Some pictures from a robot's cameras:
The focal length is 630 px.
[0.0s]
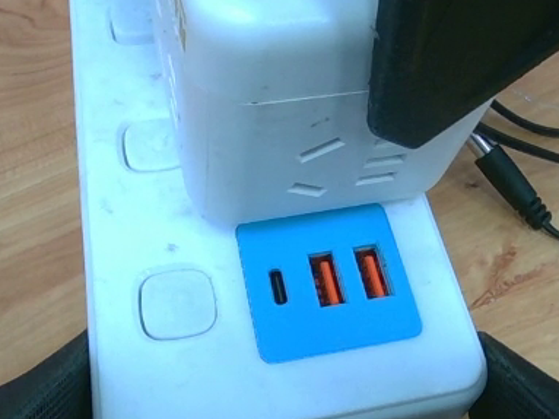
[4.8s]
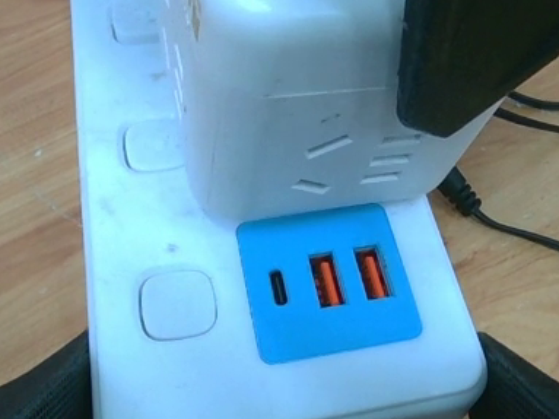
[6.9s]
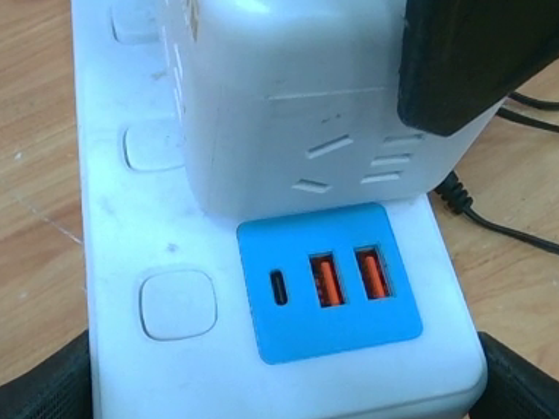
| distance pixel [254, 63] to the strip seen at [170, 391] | 0.06 metres |
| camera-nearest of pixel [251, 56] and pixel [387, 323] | pixel [251, 56] |
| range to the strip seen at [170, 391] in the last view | 0.12 metres |
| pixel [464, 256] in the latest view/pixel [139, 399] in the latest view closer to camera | pixel [139, 399] in the latest view |
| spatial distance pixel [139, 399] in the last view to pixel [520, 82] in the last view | 0.08 metres |
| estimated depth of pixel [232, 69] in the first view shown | 0.09 metres |
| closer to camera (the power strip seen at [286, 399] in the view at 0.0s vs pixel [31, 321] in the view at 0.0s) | the power strip seen at [286, 399] in the view at 0.0s |
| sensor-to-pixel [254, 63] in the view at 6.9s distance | 0.09 metres |
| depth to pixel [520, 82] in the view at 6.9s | 0.09 metres |
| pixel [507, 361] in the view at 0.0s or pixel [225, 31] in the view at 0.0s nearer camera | pixel [225, 31] in the view at 0.0s |
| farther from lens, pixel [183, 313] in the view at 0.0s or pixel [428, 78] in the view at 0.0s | pixel [183, 313] in the view at 0.0s |
